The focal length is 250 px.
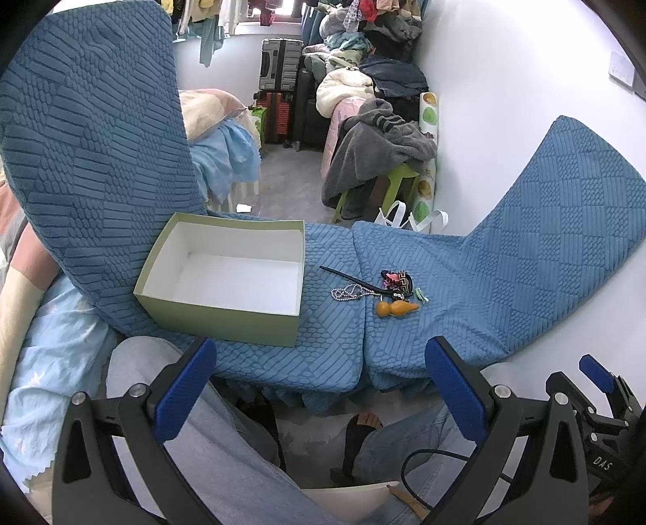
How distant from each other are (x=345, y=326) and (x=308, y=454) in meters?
0.488

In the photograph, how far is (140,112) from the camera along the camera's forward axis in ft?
0.803

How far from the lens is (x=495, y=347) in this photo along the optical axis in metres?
0.437

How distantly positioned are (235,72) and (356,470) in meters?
2.671

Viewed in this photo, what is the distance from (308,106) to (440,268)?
138.1 centimetres

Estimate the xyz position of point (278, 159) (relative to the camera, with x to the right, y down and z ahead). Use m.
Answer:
(-0.282, -0.733, 1.579)

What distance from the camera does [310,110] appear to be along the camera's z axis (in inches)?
55.30

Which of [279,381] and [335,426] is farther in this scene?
[335,426]

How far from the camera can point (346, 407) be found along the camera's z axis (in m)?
0.696

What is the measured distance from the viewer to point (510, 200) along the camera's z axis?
47.9 cm

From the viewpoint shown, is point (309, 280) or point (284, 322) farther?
point (309, 280)

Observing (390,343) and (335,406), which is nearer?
(390,343)

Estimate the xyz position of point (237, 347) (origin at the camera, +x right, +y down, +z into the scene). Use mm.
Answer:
(-130, 128, 361)

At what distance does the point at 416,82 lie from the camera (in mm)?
994

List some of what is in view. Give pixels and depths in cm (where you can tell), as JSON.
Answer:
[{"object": "empty pale green box", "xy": [226, 283], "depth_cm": 43.6}, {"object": "silver bead chain", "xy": [347, 292]}, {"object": "orange gourd pendant", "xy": [396, 309], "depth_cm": 42.8}, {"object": "bed", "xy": [218, 133], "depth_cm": 58.8}, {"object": "blue quilted cushion", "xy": [331, 347], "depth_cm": 38.8}]

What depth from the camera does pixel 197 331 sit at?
344mm

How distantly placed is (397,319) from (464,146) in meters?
0.793

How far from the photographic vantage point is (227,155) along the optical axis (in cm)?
63.2
